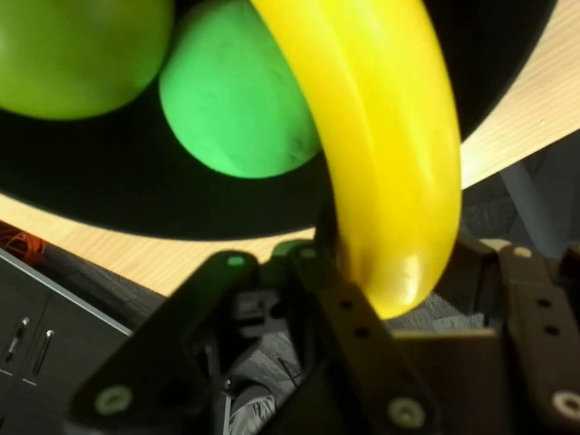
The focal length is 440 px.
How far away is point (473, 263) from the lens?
0.414ft

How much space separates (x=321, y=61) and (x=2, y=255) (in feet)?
5.474

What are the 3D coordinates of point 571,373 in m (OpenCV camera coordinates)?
(0.048, 0.026, 0.073)

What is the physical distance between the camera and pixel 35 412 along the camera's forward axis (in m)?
1.387

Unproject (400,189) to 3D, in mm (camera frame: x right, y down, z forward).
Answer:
(28, -7, 109)

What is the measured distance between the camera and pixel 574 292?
0.384 feet

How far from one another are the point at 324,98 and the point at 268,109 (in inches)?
1.11

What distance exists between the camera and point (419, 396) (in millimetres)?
69

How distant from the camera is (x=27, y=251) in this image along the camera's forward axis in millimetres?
1598

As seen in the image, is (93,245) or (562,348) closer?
(562,348)

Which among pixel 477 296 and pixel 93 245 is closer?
pixel 477 296

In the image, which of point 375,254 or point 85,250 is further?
point 85,250

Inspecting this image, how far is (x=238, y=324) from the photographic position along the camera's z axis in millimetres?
117

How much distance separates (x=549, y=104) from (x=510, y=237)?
4.944 feet

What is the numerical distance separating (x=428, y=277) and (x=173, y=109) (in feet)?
0.306

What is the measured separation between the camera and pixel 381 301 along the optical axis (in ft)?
0.437

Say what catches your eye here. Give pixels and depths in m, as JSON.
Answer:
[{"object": "bright green ball", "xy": [238, 90], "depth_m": 0.129}, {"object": "darker green fruit", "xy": [50, 55], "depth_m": 0.111}]

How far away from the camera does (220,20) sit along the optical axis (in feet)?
0.416
